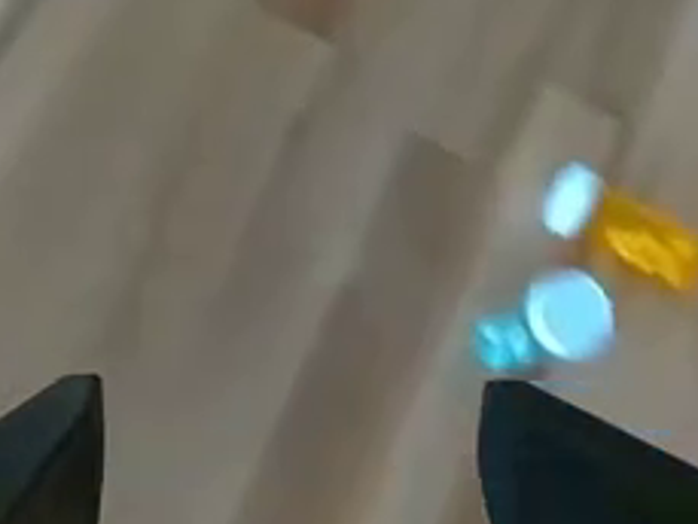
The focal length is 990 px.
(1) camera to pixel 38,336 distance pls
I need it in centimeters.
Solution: 35.2 cm, roughly.
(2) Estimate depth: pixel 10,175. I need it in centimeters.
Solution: Close to 36.5 cm.
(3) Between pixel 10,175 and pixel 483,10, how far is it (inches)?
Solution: That's roughly 8.4 in.
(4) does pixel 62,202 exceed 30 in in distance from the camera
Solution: no
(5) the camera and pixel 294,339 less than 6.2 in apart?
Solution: no
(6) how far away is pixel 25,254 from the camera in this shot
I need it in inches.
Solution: Close to 14.1 in.
